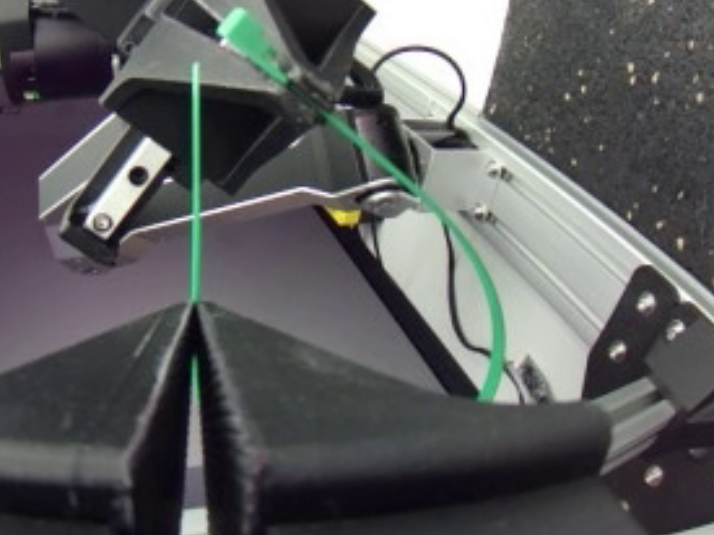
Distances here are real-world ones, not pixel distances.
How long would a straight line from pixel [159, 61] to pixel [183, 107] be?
2.4 cm
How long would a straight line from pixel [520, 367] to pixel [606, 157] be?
20.2 cm
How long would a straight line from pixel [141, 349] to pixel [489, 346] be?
50.8 cm
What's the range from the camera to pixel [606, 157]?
40.1 cm
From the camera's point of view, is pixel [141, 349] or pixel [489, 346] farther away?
pixel [489, 346]
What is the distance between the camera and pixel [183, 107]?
15.5 cm
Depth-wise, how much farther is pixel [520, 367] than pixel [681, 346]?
21.6 cm
